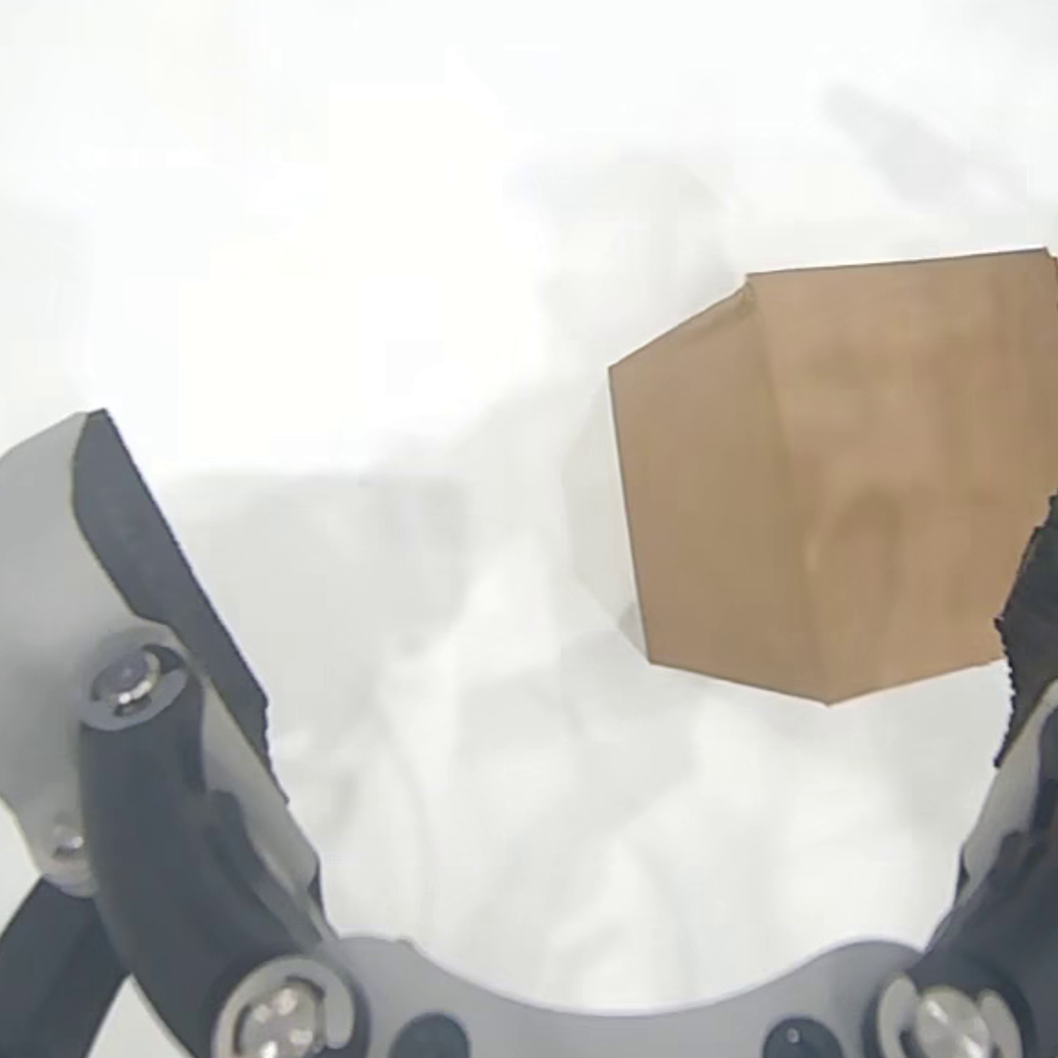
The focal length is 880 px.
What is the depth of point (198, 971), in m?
0.062
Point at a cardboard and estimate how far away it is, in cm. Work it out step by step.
Position in the image: (845, 450)
Opposite edges: (829, 268), (885, 686)
Size in the image = √((885 - 829)² + (686 - 268)²) = 422 px
Real size ≈ 8.0 cm
Depth = focal length × real size / size in the image = 880 × 8.0 / 422 = 16.7 cm
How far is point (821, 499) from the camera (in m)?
0.163
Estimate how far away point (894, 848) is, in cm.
25.0
